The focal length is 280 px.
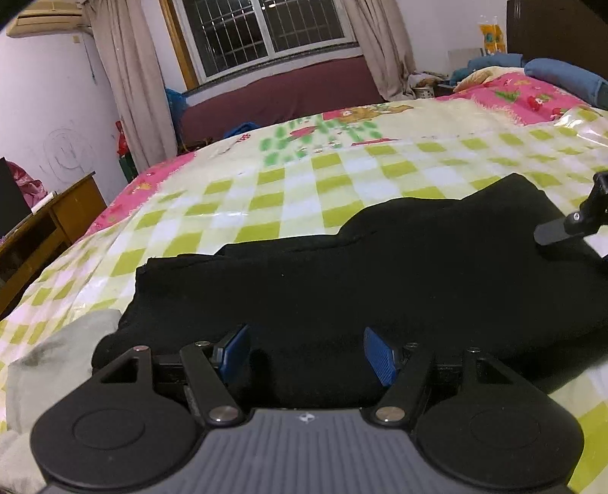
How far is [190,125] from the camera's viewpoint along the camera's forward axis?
184.0cm

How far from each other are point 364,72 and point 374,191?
1775 millimetres

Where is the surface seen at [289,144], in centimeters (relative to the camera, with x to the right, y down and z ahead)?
(-3.6, -30.9, 71.5)

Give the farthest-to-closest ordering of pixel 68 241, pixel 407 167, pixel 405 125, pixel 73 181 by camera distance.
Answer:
1. pixel 73 181
2. pixel 68 241
3. pixel 405 125
4. pixel 407 167

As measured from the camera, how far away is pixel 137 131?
1.721m

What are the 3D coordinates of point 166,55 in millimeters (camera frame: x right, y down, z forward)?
(-1065, -1601, 1597)

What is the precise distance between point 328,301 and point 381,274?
0.039 meters

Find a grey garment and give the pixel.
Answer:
[49,361]

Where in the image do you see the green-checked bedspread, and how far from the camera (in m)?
[266, 198], 0.447 m

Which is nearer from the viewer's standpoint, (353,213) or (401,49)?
(353,213)

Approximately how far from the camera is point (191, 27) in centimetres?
159.5

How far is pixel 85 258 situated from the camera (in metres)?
0.488

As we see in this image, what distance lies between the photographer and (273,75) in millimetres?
1730

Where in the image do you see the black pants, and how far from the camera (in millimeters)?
(342, 274), 186 millimeters

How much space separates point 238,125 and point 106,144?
1.068 m

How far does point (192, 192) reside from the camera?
0.548m

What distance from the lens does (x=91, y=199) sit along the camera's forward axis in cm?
111.4

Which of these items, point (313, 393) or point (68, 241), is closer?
point (313, 393)

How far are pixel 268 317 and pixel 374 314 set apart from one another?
6.4 centimetres

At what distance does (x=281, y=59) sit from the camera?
1710mm
